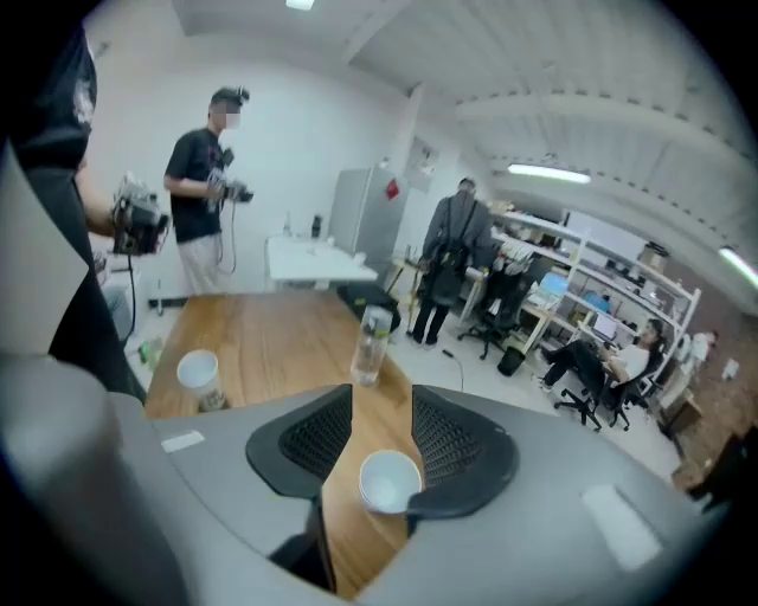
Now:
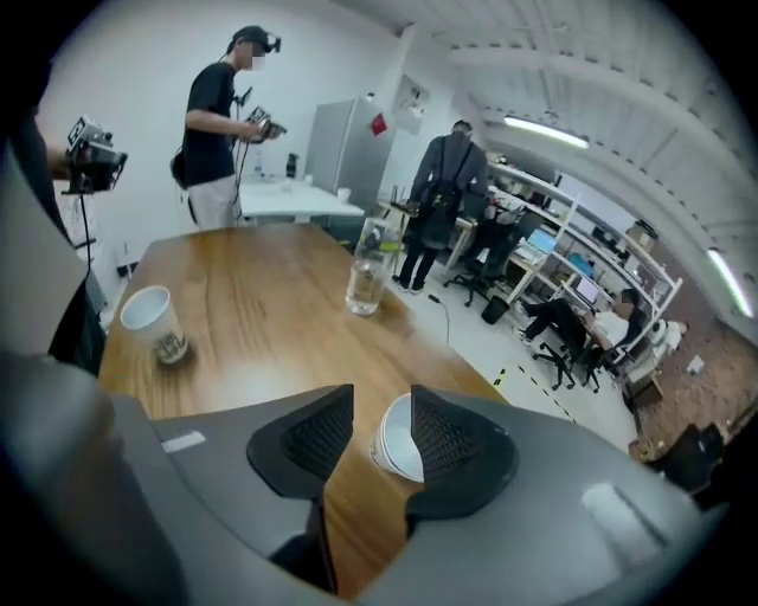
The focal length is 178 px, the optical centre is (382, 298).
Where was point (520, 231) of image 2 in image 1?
[531, 277]
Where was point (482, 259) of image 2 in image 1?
[494, 311]
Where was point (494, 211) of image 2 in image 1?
[502, 262]
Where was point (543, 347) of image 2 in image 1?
[564, 394]
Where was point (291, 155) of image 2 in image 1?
[317, 217]
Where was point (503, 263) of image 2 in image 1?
[516, 312]
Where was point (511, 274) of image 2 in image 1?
[525, 321]
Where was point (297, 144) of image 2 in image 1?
[322, 207]
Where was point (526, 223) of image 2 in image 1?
[537, 268]
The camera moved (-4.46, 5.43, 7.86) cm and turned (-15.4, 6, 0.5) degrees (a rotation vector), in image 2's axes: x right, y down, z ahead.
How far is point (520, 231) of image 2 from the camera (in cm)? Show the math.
Match in image 1: (531, 277)
Lens distortion: too large to triangulate
Estimated depth ≈ 139.5 cm
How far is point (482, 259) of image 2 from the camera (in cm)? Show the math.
Match in image 1: (494, 311)
Lens distortion: too large to triangulate
Estimated depth ≈ 171.8 cm
